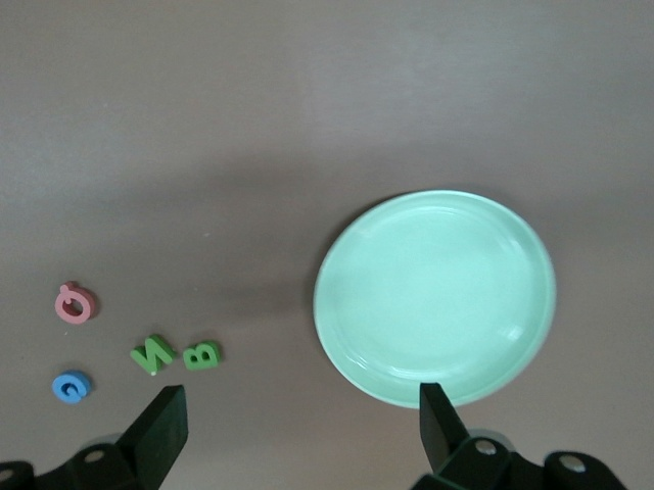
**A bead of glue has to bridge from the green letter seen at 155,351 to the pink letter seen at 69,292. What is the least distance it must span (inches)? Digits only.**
1.9

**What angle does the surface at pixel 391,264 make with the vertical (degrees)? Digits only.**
89

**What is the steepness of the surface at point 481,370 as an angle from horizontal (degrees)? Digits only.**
45

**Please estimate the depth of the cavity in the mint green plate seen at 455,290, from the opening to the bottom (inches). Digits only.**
0.9

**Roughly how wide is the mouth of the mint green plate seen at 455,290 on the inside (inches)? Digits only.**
7.5

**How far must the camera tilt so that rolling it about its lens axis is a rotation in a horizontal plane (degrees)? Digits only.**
16

